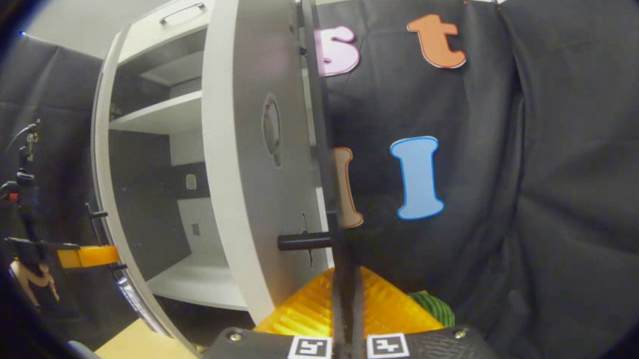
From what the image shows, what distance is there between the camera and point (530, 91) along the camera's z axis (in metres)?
0.446

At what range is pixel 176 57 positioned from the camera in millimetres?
381

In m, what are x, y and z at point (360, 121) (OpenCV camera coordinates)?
(0.115, -0.189, 0.658)

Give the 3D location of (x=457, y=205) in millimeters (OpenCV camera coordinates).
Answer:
(400, 91, 616)

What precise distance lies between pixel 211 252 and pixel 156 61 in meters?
0.598

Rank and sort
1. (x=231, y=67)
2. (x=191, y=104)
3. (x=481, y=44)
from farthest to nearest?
(x=481, y=44), (x=191, y=104), (x=231, y=67)

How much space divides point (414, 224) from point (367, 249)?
17.0 cm

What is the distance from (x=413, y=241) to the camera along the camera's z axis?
684mm

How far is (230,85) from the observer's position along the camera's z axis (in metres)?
0.081

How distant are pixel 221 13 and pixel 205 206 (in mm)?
648

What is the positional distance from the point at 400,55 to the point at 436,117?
240 millimetres

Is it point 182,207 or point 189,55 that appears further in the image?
point 182,207

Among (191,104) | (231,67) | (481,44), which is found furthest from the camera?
(481,44)

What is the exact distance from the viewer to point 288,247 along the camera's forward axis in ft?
0.386

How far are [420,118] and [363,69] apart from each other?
0.772 ft

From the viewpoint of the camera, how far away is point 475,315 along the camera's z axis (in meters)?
0.704

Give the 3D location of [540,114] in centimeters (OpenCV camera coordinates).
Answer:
(60.3, -20.1, 43.1)

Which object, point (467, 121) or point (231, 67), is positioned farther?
point (467, 121)

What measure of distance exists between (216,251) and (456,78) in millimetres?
913

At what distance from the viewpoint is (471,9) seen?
1.598ft

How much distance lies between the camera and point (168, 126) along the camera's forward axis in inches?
19.63

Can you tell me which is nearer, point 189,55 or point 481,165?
point 189,55

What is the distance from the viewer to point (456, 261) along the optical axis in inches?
26.04
